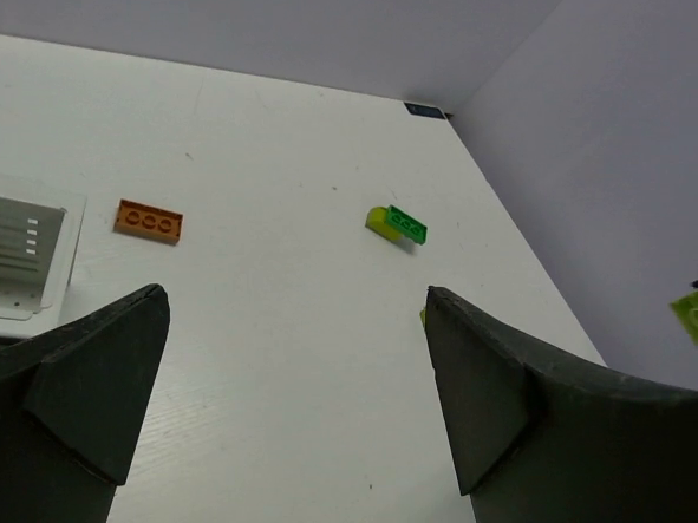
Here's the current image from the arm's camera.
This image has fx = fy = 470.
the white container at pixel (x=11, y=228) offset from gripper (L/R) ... left by 20 centimetres
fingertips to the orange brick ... 36 centimetres
